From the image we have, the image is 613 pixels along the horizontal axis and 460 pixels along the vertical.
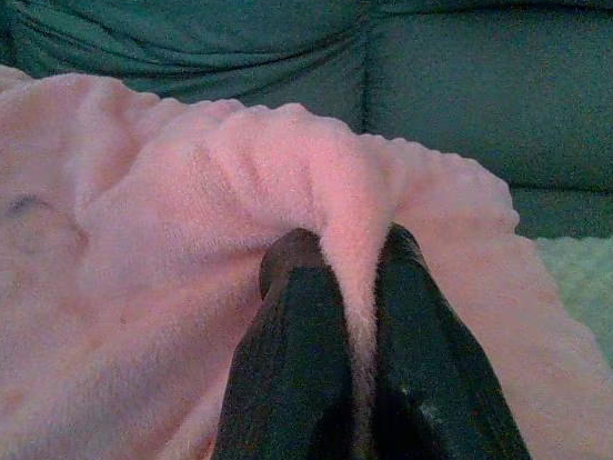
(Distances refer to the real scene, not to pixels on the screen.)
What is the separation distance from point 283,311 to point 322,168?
3.5cm

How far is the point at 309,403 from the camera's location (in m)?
0.055

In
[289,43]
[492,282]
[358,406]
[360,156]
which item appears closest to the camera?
[358,406]

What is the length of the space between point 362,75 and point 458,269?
495mm

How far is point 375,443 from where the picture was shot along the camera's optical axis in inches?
2.55

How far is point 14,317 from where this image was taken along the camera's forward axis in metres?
0.098

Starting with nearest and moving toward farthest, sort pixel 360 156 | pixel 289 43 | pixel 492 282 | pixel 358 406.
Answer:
pixel 358 406 < pixel 360 156 < pixel 492 282 < pixel 289 43

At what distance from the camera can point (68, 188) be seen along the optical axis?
0.416ft

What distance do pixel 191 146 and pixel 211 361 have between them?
0.176ft

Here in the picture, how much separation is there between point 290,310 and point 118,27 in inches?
22.40

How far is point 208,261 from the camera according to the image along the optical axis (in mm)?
102

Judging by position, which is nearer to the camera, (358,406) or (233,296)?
(358,406)

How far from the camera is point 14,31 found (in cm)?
56.1

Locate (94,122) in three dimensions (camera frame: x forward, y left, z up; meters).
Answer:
(0.144, 0.069, 0.035)

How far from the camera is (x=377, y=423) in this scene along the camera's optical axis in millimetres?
64

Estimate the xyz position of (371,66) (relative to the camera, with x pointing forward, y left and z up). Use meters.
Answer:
(0.566, -0.084, 0.211)

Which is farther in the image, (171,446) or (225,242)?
(225,242)

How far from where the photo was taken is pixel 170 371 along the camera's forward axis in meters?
0.086

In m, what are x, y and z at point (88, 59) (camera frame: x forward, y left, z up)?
(0.545, 0.271, 0.212)

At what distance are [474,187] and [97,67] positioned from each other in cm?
53.8

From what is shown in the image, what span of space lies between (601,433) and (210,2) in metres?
0.540

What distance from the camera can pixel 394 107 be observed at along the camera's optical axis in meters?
0.575
